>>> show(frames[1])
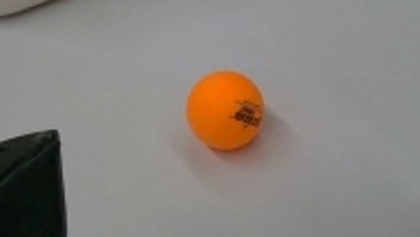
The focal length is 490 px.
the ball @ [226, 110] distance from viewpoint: 9.2 inches.
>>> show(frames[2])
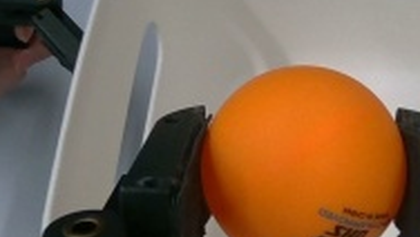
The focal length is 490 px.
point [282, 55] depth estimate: 12.0 inches.
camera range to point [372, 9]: 10.3 inches.
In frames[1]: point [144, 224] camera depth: 9.3 inches.
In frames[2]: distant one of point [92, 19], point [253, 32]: Point [253, 32].
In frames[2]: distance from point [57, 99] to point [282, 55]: 6.0 inches.
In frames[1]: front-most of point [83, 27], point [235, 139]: Point [235, 139].
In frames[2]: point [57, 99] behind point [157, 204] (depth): 10.3 inches.
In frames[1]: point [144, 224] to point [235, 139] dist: 2.3 inches.
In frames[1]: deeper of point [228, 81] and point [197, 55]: Point [197, 55].
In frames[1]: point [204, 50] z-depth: 12.7 inches.
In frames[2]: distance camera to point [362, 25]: 10.8 inches.
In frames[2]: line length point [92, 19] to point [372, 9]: 6.4 inches.
